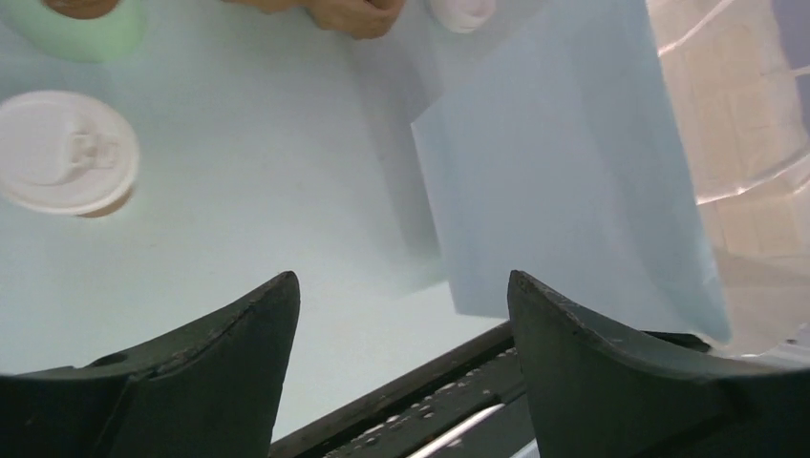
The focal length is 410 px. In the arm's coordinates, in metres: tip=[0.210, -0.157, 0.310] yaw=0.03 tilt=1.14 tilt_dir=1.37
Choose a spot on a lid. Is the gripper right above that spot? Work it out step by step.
Lid: pixel (69, 142)
Where the gripper would land: (275, 303)
Gap right in the picture ≈ -0.158 m
Gap up in the picture ≈ 0.104 m
Picture right, in the arm's axes = (cos(yaw), sin(yaw)) = (cos(0.03), sin(0.03)) = (1.000, 0.030)
Picture up, in the arm's axes = (-sin(yaw), cos(yaw)) = (-0.030, 1.000)
Move = gap right × picture right + gap up × picture up = -0.158 × (1.000, 0.030) + 0.104 × (-0.030, 1.000) = (-0.161, 0.099) m
Goal = tip + move = (0.210, -0.157) + (-0.161, 0.099) = (0.049, -0.058) m
Distance to move = √((-0.161)² + 0.099²) = 0.189 m
Lined up (within 0.02 m)? 0.189 ≥ 0.02, so no
